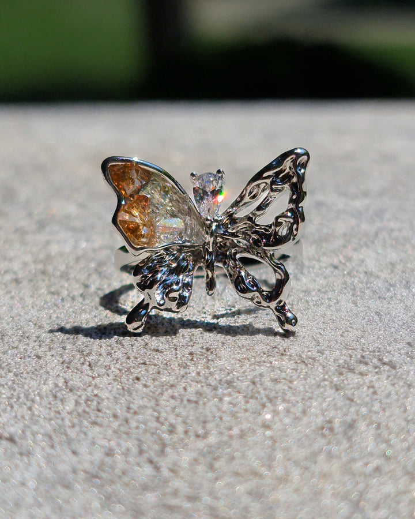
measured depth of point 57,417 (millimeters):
96
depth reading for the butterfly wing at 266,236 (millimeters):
107
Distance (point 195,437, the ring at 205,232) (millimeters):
26
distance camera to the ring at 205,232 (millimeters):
108
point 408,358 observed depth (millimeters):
102
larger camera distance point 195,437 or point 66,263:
point 66,263
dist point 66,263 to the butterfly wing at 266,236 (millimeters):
37
